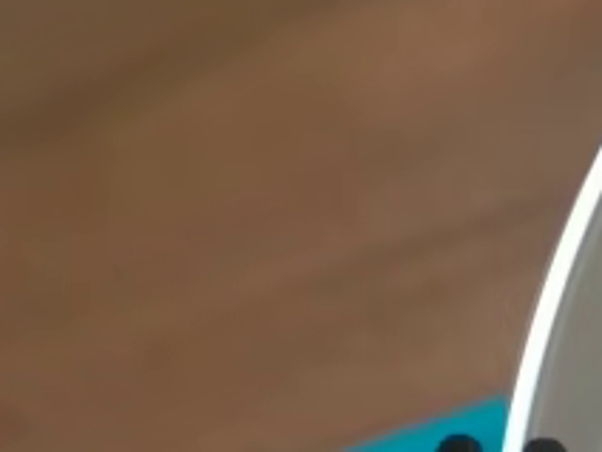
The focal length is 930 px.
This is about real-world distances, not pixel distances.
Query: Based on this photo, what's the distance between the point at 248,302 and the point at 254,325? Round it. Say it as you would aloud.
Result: one centimetre
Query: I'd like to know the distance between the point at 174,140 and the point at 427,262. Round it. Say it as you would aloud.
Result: sixteen centimetres
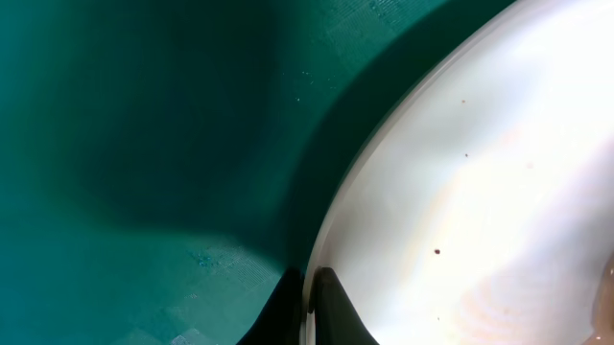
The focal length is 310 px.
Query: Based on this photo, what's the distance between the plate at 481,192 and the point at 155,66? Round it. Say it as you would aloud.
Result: ten centimetres
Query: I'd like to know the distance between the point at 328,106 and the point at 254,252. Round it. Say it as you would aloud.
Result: five centimetres
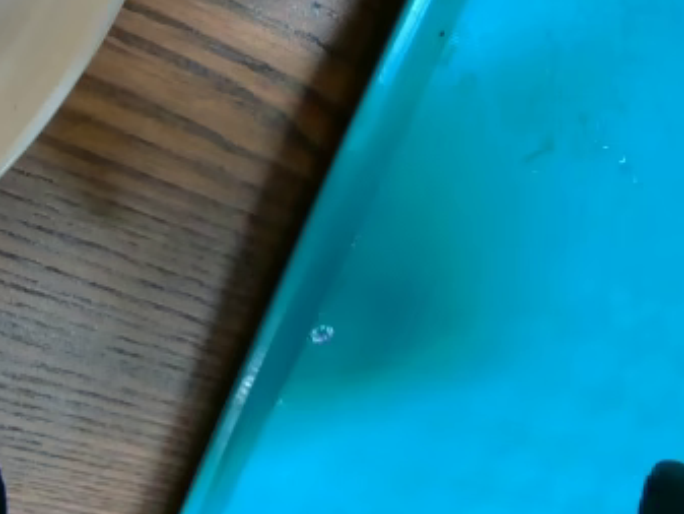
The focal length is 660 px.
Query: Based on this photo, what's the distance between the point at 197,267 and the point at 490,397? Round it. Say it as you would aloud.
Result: eight centimetres
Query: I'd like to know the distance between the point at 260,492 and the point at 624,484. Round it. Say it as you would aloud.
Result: ten centimetres
